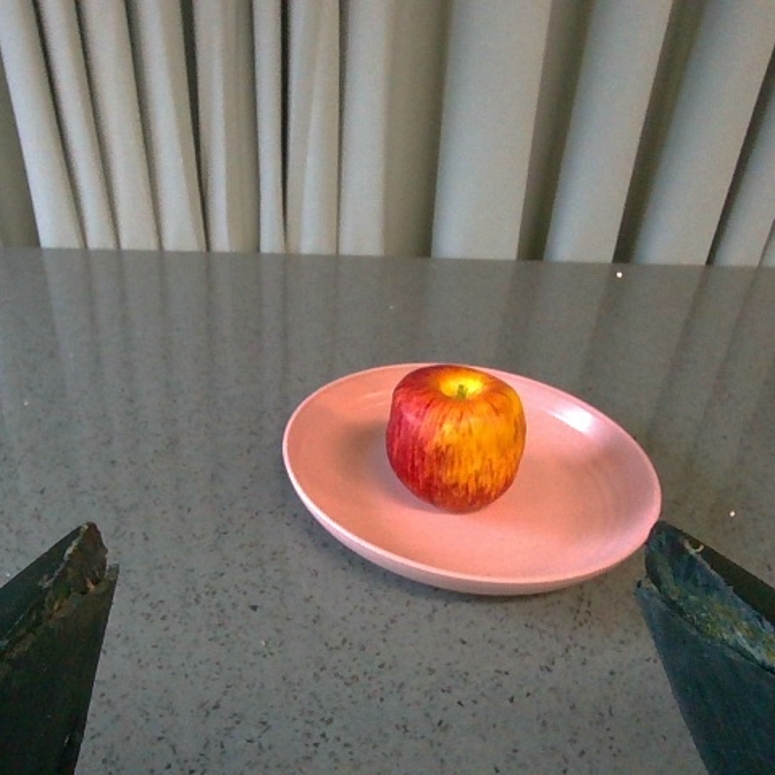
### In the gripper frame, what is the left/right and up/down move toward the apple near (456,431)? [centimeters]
6.0 centimeters right and 9.3 centimeters down.

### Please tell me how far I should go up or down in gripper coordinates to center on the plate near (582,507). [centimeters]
14.6 centimeters down.

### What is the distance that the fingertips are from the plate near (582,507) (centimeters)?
26.8 centimeters.

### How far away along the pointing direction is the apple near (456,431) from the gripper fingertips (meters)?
0.171 meters.

